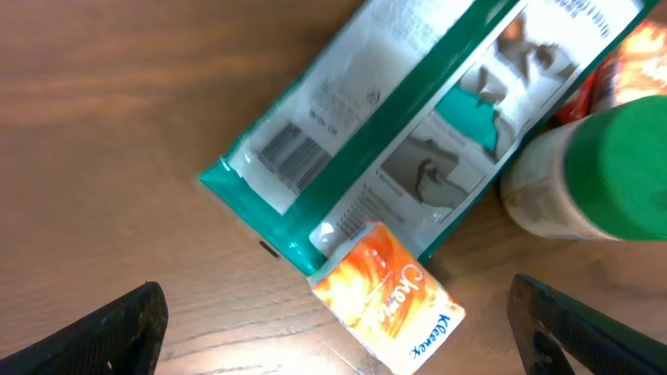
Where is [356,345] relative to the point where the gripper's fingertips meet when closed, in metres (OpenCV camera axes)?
(0.016, 0.063, 0.112)

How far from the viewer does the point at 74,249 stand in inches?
8.03

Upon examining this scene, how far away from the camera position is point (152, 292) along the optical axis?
0.090 meters

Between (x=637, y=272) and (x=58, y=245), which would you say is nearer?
(x=58, y=245)

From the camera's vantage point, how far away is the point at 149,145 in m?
0.216

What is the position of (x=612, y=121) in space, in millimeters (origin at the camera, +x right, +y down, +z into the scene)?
(125, -29, 148)

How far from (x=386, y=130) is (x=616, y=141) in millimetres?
108

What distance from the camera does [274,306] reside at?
207mm

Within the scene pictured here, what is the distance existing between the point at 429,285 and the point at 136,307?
14.2cm

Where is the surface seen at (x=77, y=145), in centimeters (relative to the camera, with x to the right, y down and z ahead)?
(-16.1, -2.6, 21.3)

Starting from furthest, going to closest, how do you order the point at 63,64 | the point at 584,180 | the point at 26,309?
the point at 63,64 → the point at 26,309 → the point at 584,180

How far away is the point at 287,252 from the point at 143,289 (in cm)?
11.8

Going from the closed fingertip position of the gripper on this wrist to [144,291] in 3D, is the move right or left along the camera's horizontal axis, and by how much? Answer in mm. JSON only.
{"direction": "left", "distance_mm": 48}

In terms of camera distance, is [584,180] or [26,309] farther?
[26,309]

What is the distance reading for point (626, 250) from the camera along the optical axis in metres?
0.228

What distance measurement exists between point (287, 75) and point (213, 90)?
50 mm

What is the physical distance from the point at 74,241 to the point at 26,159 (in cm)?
6.1

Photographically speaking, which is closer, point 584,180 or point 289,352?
point 584,180

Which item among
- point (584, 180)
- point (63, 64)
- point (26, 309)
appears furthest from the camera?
point (63, 64)

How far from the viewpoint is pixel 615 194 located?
0.145 meters

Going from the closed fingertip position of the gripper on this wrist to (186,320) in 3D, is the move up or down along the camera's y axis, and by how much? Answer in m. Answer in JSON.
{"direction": "down", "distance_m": 0.046}

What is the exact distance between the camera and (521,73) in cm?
19.8

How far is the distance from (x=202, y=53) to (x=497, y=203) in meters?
0.222

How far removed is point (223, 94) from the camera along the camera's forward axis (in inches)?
8.81

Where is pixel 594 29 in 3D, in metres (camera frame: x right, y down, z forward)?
(0.159, -0.094, 0.202)

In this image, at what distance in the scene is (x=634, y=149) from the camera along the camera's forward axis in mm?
145

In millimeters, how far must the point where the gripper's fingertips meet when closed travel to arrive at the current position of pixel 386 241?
87
